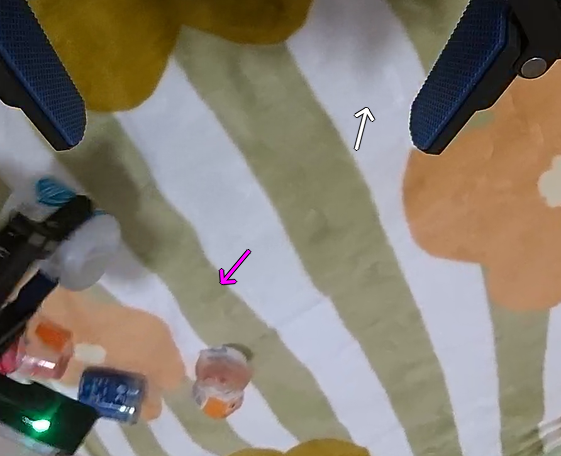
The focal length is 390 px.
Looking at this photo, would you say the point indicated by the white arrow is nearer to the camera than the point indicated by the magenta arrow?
Yes.
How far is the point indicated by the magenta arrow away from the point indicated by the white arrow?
0.190m.
